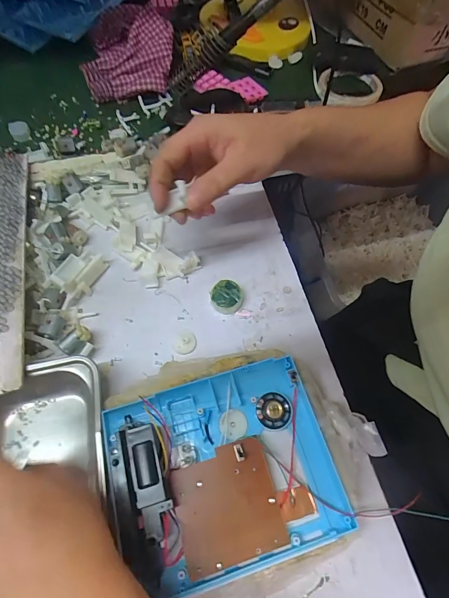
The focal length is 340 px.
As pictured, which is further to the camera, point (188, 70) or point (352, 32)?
point (352, 32)

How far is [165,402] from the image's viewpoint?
0.904ft

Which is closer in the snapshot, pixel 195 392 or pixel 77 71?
pixel 195 392

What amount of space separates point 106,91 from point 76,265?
294 millimetres

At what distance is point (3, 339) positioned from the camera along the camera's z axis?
11.47 inches

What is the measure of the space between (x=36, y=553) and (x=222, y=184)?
0.250 meters

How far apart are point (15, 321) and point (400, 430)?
1.319 feet

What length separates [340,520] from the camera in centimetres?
24.5

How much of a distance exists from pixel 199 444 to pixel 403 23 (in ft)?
2.269

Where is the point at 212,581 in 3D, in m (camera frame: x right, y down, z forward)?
(-0.008, 0.188, 0.227)

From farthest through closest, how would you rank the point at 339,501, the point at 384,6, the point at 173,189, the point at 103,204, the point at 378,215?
the point at 378,215 > the point at 384,6 > the point at 103,204 > the point at 173,189 > the point at 339,501

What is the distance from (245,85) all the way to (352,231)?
23.85 inches

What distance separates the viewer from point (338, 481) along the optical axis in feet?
0.830

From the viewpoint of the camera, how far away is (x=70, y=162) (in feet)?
1.386

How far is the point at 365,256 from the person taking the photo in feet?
3.238

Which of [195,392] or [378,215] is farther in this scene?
[378,215]

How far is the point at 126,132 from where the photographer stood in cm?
46.5

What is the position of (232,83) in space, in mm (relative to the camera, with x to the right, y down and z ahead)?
(13, -329, 509)

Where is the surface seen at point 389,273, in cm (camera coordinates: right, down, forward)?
(47.9, -7.4, 97.5)

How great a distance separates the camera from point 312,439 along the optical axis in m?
0.267

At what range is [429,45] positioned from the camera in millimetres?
527

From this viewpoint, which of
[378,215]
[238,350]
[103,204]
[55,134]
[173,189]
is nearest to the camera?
[173,189]

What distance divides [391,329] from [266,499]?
0.816 ft
